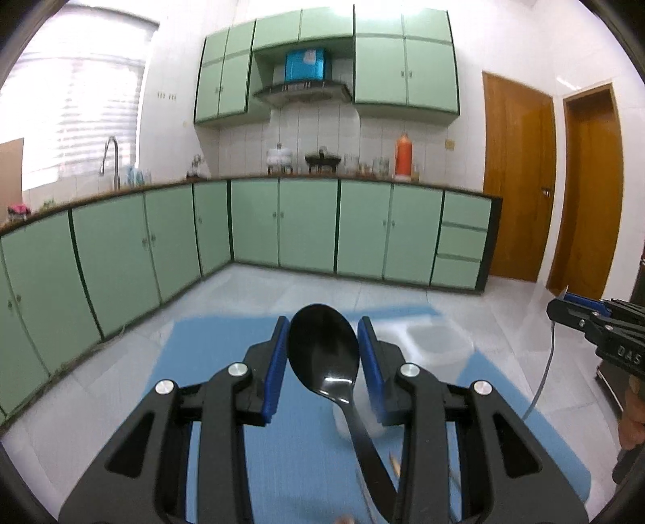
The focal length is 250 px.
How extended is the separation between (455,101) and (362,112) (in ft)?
2.528

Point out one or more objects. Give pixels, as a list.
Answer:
- blue mat (226, 363)

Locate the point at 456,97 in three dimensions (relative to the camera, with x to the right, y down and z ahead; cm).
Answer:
(94.1, -119.0, 127.2)

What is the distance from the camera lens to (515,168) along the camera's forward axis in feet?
5.449

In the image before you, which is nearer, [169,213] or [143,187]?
[143,187]

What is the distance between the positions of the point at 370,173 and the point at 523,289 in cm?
179.1

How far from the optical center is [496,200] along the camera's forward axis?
1.368m

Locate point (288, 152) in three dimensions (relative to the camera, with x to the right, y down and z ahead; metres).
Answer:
(-0.305, -0.941, 1.908)

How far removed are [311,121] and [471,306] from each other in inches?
81.31

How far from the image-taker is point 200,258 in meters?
1.669

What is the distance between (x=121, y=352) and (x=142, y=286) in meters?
0.412

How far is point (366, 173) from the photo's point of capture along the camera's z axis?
1.721 metres

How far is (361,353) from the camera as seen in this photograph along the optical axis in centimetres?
10.7

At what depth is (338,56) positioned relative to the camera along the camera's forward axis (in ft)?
5.476

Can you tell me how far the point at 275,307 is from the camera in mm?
1475

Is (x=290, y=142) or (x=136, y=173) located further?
(x=290, y=142)

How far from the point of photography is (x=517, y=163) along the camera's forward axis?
5.369ft

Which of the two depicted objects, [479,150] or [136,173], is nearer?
[136,173]
